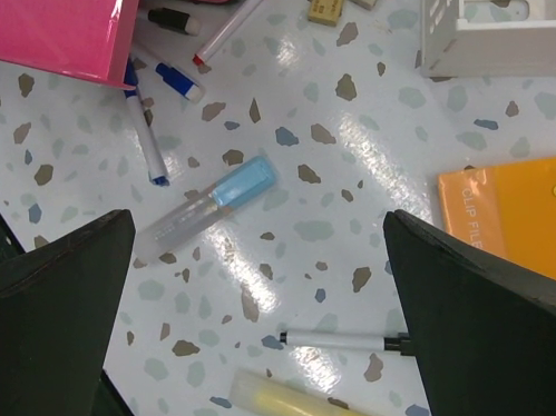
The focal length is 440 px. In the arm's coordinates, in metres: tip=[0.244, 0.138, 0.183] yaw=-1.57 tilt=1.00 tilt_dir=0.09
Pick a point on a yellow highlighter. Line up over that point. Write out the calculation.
Yellow highlighter: pixel (255, 394)
Going straight down, the gripper lands at: (294, 219)
Offset right in the picture ≈ -0.029 m
Offset up in the picture ≈ -0.126 m
Picture right, in the arm's axes = (cos(yaw), sin(yaw)) = (cos(-1.57), sin(-1.57)) = (0.001, -1.000)
Picture up, in the arm's axes = (-sin(yaw), cos(yaw)) = (1.000, 0.001)
Move = offset right · picture right + offset up · picture up = -0.029 · (0.001, -1.000) + (-0.126) · (1.000, 0.001) = (-0.126, 0.029) m
Goal = tip + move = (0.244, 0.138) + (-0.126, 0.029) = (0.118, 0.167) m
Distance to move = √((-0.126)² + 0.029²) = 0.129 m
Lined up to begin with (within 0.02 m)? 0.129 ≥ 0.02, so no
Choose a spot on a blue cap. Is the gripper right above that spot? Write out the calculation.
Blue cap: pixel (255, 177)
Going straight down, the gripper lands at: (294, 219)
Offset right in the picture ≈ -0.025 m
Offset up in the picture ≈ 0.029 m
Picture right, in the arm's axes = (cos(yaw), sin(yaw)) = (cos(-1.57), sin(-1.57)) = (0.001, -1.000)
Picture up, in the arm's axes = (-sin(yaw), cos(yaw)) = (1.000, 0.001)
Move = offset right · picture right + offset up · picture up = -0.025 · (0.001, -1.000) + 0.029 · (1.000, 0.001) = (0.029, 0.025) m
Goal = tip + move = (0.244, 0.138) + (0.029, 0.025) = (0.273, 0.163) m
Distance to move = √(0.029² + 0.025²) = 0.038 m
Lined up (within 0.02 m)? 0.038 ≥ 0.02, so no
